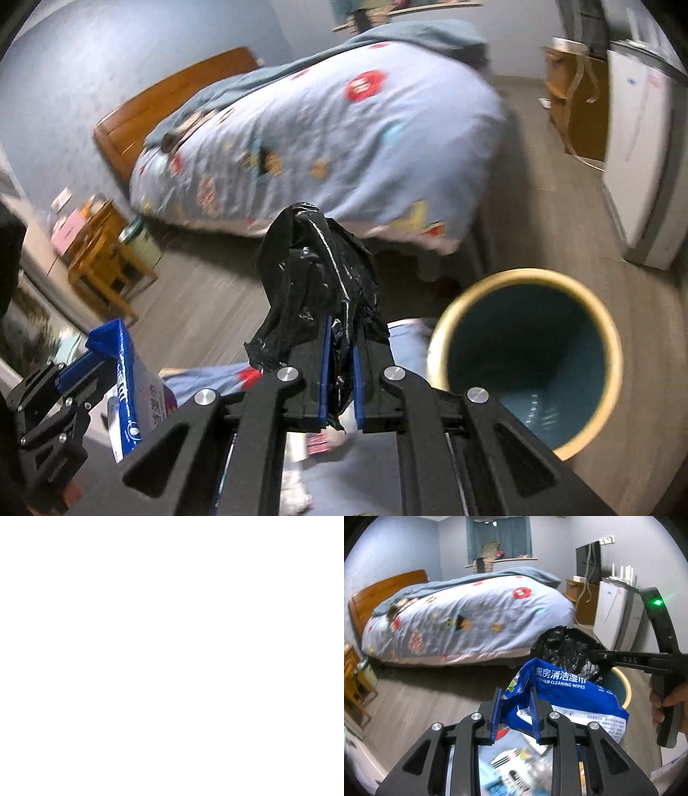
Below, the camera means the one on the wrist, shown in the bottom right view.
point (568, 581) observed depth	1406 millimeters
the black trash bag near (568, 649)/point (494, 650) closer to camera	the black trash bag near (568, 649)
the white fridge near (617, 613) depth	689 millimeters
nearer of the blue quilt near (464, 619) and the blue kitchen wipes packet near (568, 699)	the blue kitchen wipes packet
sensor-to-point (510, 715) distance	115 millimeters
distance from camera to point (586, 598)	1172 millimeters
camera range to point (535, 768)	236 millimeters
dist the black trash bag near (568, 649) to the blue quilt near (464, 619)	487 millimeters
